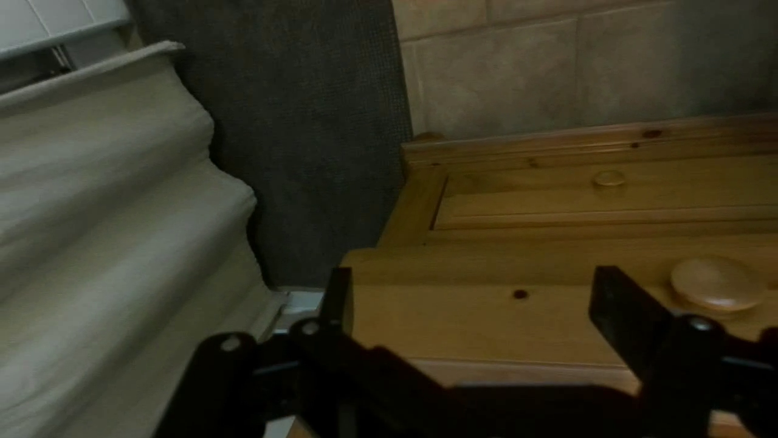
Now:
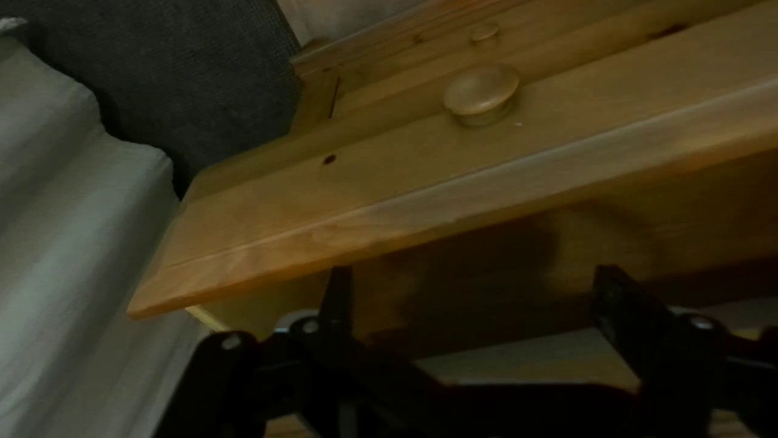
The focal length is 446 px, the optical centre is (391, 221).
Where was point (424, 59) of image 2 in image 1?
[540, 185]
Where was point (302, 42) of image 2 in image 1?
[416, 132]
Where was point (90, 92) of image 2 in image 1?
[211, 120]
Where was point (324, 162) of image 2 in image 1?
[514, 295]
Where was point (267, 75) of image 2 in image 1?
[372, 150]
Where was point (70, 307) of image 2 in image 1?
[126, 319]
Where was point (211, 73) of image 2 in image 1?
[323, 134]
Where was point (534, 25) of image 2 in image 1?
[660, 186]
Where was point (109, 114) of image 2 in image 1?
[216, 142]
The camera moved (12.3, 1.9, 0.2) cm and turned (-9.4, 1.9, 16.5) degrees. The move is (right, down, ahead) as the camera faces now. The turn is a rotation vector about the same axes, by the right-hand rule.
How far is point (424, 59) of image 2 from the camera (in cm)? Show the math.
Match in image 1: (540, 185)
Lens distortion: small
Without the rotation = (540, 185) rotated by (9.4, -1.9, -16.5) degrees = (501, 71)
Disparity in x = 501 - 424 = 77 px
Pixels from centre = 501 - 391 = 110 px
Depth = (focal length × move right - pixels from centre × move ahead) / disparity = (446 × 12.3 - 110 × 0.2) / 77 = (5485.8 - 22) / 77 = 5463.8 / 77 = 71.0 cm
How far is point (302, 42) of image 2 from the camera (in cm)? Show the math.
Match in image 1: (416, 132)
Lens distortion: small
Without the rotation = (416, 132) rotated by (9.4, -1.9, -16.5) degrees = (364, 52)
Disparity in x = 364 - 302 = 62 px
Pixels from centre = 364 - 391 = -27 px
Depth = (focal length × move right - pixels from centre × move ahead) / disparity = (446 × 12.3 - (-27) × 0.2) / 62 = (5485.8 - (-5.4)) / 62 = 5491.2 / 62 = 88.6 cm
